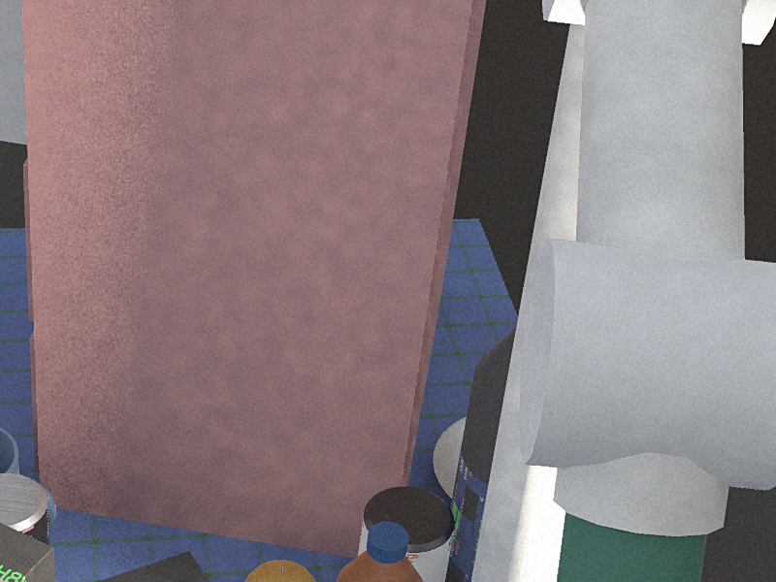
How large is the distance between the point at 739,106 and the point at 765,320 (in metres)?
0.135

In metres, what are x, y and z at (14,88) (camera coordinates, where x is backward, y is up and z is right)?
(-1.198, 0.150, -0.277)

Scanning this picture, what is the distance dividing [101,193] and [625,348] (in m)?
0.611

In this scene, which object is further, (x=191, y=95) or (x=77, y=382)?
(x=77, y=382)

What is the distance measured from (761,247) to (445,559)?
6.442ft

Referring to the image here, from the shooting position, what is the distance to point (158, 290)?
4.133ft

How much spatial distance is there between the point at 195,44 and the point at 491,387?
34.1 cm

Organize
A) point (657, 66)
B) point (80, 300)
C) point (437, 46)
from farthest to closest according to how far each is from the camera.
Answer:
point (80, 300) → point (437, 46) → point (657, 66)

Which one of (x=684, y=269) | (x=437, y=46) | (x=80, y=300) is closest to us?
(x=684, y=269)

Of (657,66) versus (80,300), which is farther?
(80,300)

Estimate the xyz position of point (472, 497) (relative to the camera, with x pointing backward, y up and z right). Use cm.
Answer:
(-128.7, -16.4, 6.8)

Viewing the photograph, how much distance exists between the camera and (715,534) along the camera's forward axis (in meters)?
2.471

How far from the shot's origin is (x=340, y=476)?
4.429 feet

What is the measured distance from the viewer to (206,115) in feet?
3.809

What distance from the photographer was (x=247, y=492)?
137.4 cm

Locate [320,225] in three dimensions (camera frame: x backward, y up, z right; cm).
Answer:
(-120.4, 4.9, -5.0)

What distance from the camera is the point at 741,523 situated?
249.7 centimetres

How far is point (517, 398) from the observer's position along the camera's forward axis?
3.298 ft

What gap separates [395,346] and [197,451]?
210 millimetres

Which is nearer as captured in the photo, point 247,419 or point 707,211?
point 707,211

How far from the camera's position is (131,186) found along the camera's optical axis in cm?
120.6

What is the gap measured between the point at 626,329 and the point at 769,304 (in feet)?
0.219

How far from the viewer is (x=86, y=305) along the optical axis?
4.191 feet
